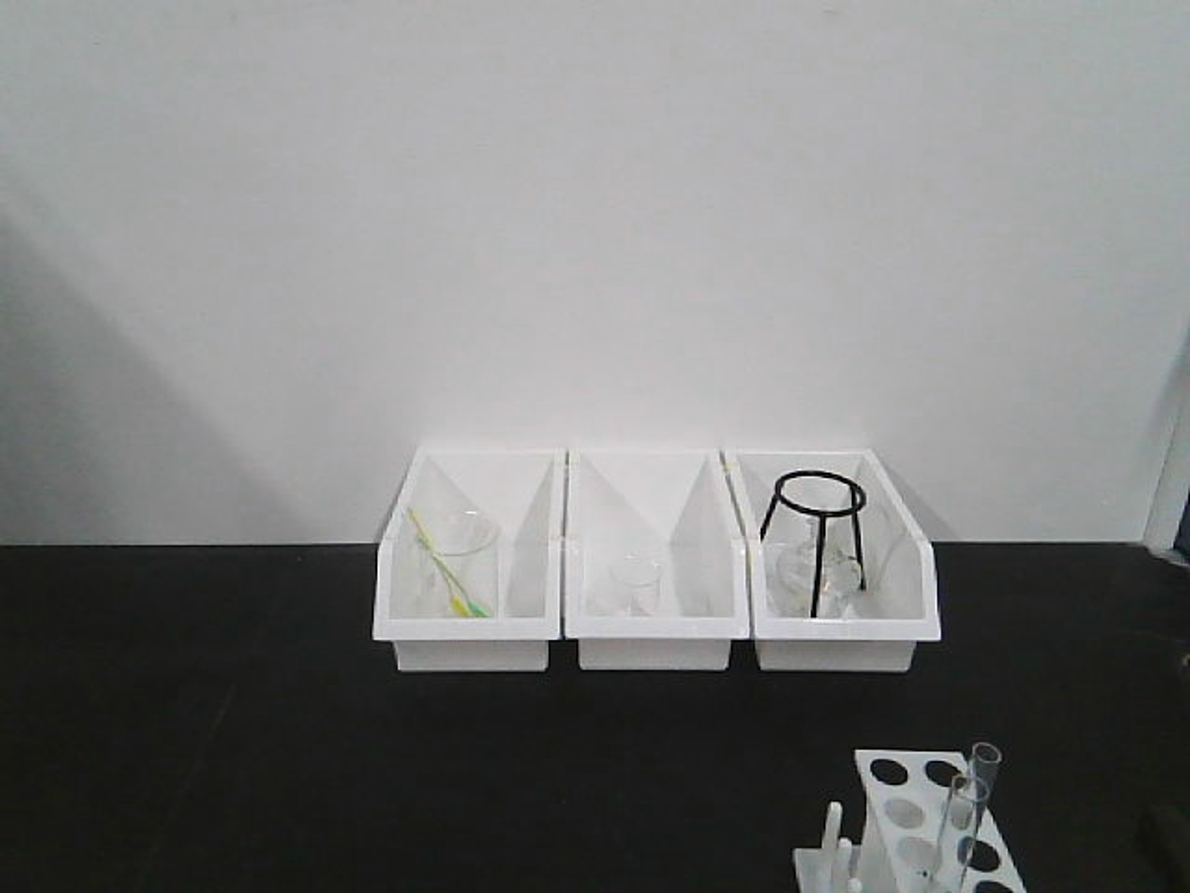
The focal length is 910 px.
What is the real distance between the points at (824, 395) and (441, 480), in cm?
39.9
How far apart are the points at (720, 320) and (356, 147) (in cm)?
37.3
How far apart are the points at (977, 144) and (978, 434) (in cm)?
29.2
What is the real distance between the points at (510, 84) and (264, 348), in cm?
34.7
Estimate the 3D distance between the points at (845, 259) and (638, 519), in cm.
33.3
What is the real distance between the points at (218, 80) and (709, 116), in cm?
43.1
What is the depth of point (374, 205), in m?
0.840
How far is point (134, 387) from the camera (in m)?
0.919
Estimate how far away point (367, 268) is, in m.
0.862
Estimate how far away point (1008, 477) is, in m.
0.970
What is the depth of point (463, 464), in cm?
93.7
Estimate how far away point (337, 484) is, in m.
0.956
